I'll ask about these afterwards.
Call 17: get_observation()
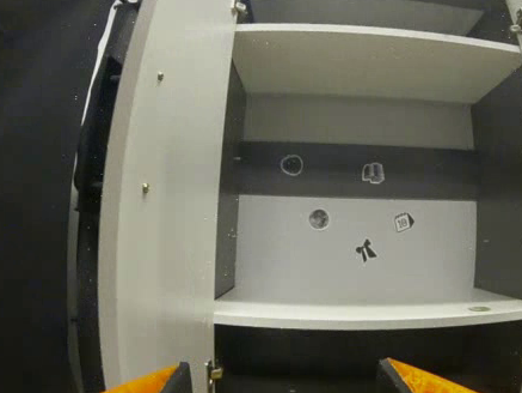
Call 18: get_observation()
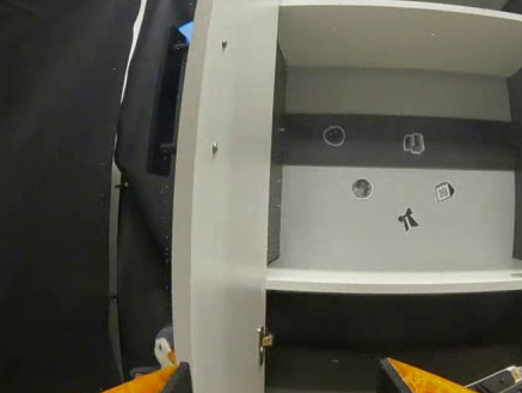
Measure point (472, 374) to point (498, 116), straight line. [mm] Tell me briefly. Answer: About 601 mm apart.
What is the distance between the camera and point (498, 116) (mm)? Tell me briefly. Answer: 706 mm.
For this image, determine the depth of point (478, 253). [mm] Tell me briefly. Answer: Roughly 707 mm from the viewpoint.
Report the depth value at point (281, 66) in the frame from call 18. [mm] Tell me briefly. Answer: About 700 mm.
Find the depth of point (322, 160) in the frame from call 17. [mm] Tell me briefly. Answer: Close to 769 mm.
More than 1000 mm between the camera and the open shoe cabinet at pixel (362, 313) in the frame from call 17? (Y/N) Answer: N
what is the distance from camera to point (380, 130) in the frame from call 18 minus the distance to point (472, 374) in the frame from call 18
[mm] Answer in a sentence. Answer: Point (380, 130) in the frame from call 18 is 258 mm farther back.
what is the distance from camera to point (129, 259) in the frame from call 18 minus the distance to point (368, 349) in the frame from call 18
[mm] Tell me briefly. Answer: Just about 459 mm.
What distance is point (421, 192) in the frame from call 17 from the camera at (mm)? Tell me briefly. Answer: Roughly 742 mm.
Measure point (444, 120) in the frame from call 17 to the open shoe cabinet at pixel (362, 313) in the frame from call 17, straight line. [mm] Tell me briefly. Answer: Roughly 530 mm.
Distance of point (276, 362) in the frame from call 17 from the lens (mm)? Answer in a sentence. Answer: I'd estimate 691 mm.
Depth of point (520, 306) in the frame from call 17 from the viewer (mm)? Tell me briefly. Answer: About 440 mm.
